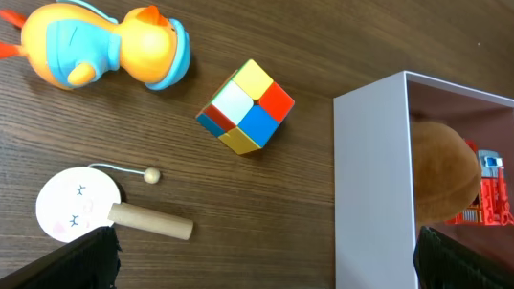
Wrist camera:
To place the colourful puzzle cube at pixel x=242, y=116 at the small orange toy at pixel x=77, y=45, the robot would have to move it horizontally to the left in the image.
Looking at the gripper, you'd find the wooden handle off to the left in this shot.
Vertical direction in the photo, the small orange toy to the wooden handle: down.
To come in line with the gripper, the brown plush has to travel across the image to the left.
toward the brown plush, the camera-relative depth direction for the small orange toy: farther
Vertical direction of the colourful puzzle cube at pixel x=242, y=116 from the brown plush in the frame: up
